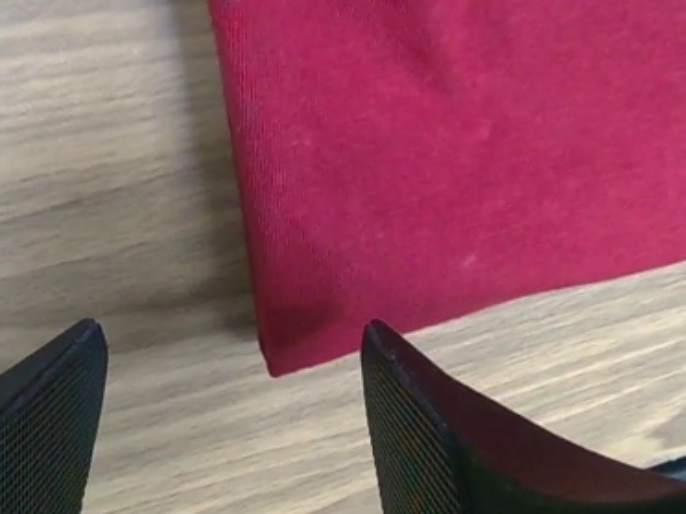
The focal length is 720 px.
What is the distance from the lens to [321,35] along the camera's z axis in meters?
0.15

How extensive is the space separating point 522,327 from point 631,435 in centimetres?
6.9

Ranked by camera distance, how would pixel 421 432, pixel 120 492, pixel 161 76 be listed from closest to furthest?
pixel 421 432 < pixel 161 76 < pixel 120 492

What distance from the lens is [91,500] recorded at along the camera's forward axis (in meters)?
0.18

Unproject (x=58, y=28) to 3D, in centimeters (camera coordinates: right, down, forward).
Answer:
(-5.4, -4.4, 13.2)

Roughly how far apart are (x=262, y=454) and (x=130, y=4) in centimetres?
11.9

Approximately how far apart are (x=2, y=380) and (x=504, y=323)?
0.14 metres

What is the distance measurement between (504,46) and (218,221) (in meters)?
0.08

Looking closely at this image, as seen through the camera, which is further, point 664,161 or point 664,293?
point 664,293

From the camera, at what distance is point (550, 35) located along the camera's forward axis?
0.566 feet

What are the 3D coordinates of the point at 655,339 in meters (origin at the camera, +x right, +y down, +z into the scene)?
(0.094, 0.025, 0.231)

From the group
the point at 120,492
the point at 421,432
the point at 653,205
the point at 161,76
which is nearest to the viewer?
the point at 421,432

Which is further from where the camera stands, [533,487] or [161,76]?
[161,76]

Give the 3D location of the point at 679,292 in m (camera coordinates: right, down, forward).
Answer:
(0.099, 0.010, 0.225)

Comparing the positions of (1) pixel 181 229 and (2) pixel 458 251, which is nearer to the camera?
(1) pixel 181 229

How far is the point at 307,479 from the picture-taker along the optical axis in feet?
0.67

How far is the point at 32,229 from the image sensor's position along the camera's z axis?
5.73 inches

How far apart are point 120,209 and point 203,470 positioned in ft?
0.26

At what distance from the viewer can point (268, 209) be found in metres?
0.16

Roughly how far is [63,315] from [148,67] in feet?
0.19

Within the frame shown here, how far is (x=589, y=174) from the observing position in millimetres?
193

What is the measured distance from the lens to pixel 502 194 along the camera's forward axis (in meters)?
0.19

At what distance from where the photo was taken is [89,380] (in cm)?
12.9
